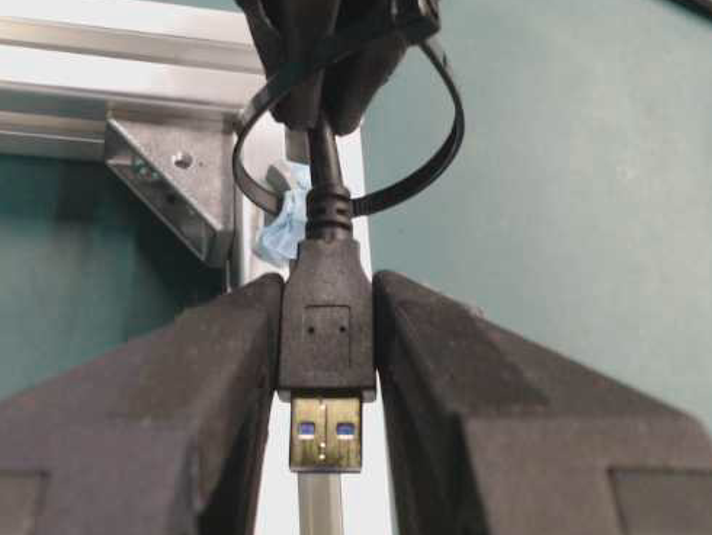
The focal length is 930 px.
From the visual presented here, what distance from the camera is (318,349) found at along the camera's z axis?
14.0cm

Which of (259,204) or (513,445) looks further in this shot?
(259,204)

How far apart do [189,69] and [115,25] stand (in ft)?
0.07

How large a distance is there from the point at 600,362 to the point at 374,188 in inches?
2.87

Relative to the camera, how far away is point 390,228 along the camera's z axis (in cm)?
23.9

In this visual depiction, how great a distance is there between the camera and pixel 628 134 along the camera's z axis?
0.908 ft

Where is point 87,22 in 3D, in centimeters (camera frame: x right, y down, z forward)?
(-6.3, -5.8, 21.4)

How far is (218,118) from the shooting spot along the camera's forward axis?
212 millimetres

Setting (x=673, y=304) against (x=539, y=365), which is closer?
(x=539, y=365)

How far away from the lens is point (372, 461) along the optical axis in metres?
0.18

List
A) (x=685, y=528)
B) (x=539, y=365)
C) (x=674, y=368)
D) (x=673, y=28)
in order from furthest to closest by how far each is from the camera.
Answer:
(x=673, y=28), (x=674, y=368), (x=539, y=365), (x=685, y=528)

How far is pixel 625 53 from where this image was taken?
29.2 cm

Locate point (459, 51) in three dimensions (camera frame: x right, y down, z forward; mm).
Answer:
(30, -63, 274)

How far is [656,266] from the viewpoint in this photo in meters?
0.26

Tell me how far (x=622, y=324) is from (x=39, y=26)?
164 mm

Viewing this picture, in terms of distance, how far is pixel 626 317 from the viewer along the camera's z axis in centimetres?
24.7

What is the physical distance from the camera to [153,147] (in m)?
0.20

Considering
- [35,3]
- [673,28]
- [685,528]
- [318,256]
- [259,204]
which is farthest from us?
[673,28]

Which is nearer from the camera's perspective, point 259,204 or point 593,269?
point 259,204

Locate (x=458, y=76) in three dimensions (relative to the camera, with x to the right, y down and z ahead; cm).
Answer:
(2.9, -5.5, 26.9)

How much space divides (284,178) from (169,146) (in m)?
0.03

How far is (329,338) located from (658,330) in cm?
13.5
